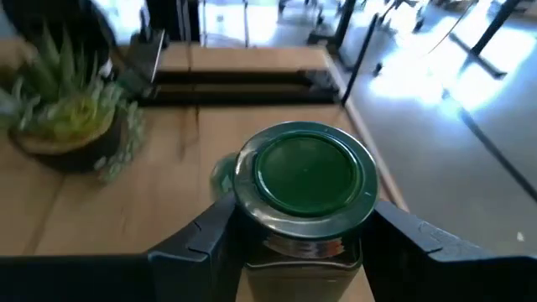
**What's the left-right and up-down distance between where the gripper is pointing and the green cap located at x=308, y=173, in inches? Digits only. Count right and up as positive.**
(0.0, 0.8)

